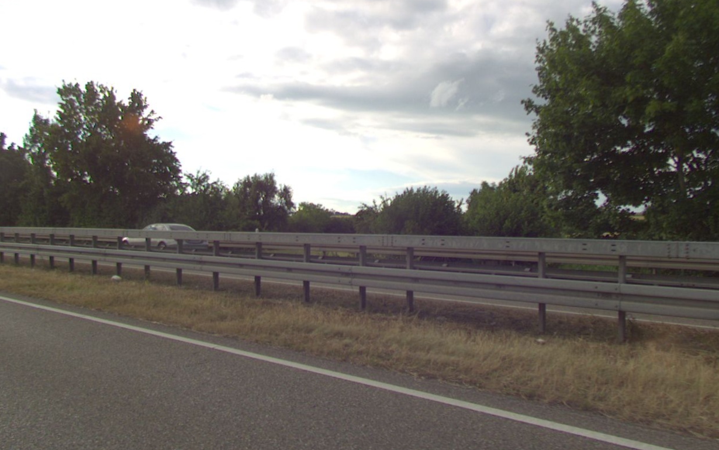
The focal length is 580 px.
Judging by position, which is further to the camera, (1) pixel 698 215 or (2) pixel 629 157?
(2) pixel 629 157

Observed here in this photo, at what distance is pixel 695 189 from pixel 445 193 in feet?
68.6

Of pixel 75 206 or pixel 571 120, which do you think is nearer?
pixel 571 120

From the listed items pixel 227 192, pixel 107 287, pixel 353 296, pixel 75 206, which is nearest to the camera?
pixel 353 296

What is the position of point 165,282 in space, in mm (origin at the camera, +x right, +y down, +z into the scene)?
(-4617, 1317, 13649)

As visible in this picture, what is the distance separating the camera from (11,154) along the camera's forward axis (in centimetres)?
5087

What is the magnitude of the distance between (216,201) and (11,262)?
14153 millimetres

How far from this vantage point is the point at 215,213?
33.3 meters

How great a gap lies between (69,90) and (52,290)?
3160 centimetres

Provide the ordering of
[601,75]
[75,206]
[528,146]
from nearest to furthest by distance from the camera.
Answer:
[601,75] < [528,146] < [75,206]

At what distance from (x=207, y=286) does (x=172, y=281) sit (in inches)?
53.3

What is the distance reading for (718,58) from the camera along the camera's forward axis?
1633 centimetres

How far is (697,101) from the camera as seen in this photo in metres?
15.6

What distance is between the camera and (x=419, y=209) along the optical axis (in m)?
37.5

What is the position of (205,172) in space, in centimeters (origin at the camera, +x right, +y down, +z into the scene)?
(-896, -292, 3320)

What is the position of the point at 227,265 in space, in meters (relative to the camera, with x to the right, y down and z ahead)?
(-2.63, 0.77, 11.41)

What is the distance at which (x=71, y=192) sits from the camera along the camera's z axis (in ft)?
133

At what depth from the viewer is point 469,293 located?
8.05 meters

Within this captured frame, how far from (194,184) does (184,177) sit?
20.5ft

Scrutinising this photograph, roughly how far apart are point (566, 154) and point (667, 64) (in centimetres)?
473

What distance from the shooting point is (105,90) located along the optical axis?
39.3 metres

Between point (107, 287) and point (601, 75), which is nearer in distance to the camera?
point (107, 287)

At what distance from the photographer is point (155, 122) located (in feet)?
129
